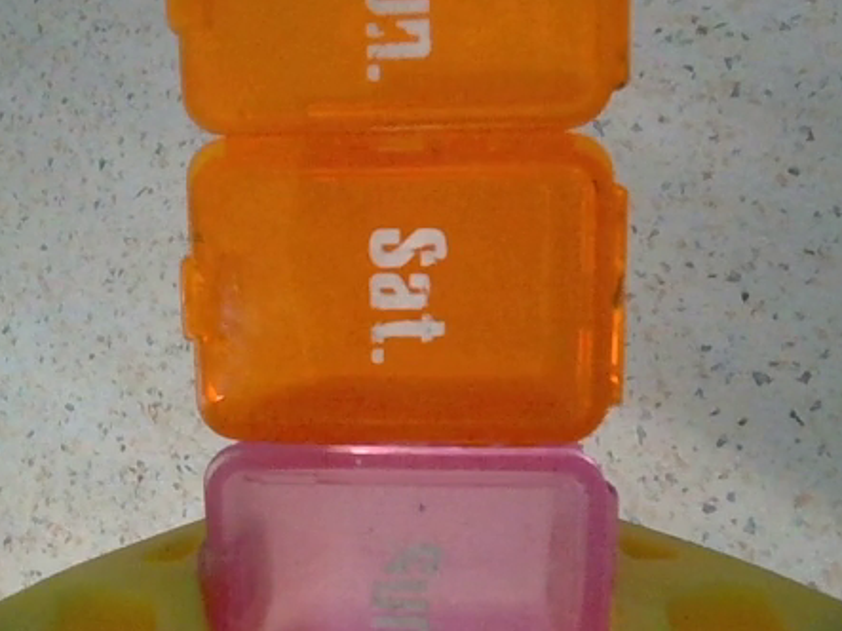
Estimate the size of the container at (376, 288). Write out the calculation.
Physical size: about 4.0 cm
Opposite edges: (183, 288), (622, 288)
Size in pixels = 622 - 183 = 439 px
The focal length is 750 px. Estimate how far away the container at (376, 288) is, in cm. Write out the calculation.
Distance from the camera = focal length * physical size / size in pixels = 750 * 4.0 / 439 = 6.8 cm
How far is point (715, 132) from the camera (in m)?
0.202
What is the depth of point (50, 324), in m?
0.279
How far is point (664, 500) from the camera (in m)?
0.188
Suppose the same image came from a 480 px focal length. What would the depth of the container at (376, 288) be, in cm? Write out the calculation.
Distance from the camera = focal length * physical size / size in pixels = 480 * 4.0 / 439 = 4.4 cm
